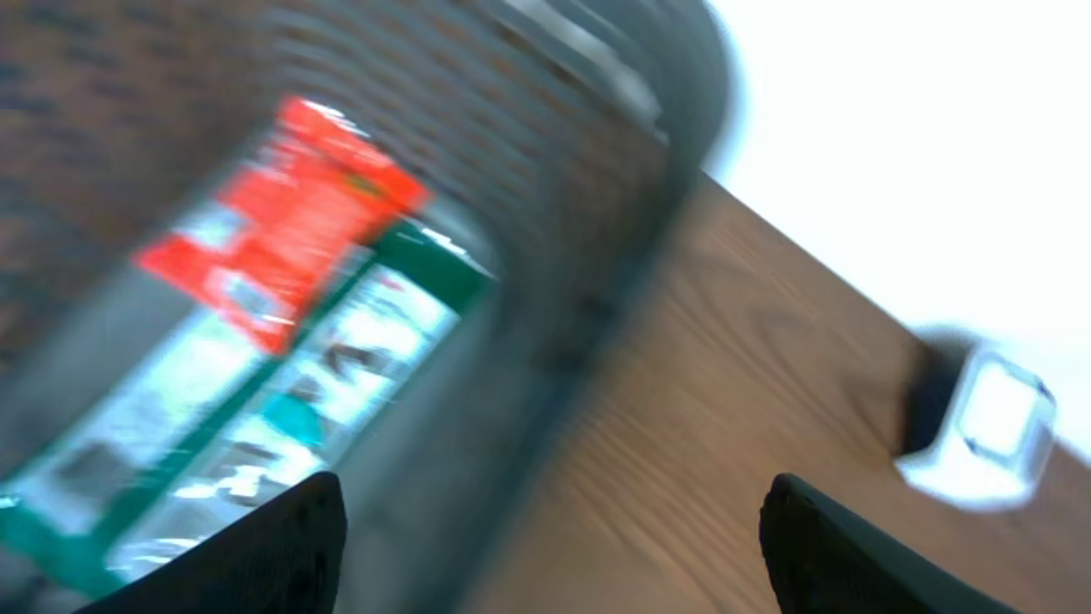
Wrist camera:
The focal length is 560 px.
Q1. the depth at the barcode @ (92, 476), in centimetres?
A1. 32.2

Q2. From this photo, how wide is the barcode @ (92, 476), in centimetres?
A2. 3.4

